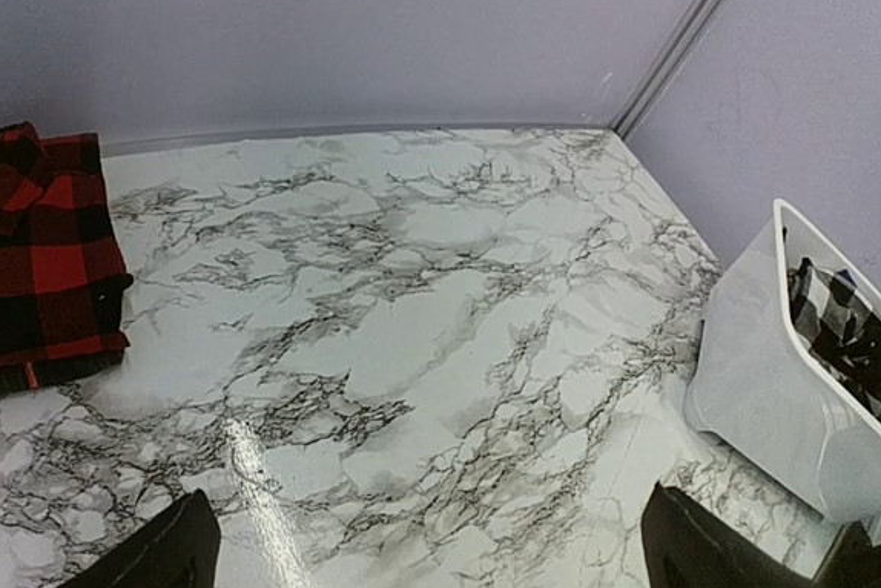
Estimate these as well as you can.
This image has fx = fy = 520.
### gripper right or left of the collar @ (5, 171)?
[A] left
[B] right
B

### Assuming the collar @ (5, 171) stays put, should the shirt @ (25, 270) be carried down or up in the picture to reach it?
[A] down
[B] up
B

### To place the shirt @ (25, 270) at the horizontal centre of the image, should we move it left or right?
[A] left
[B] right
B

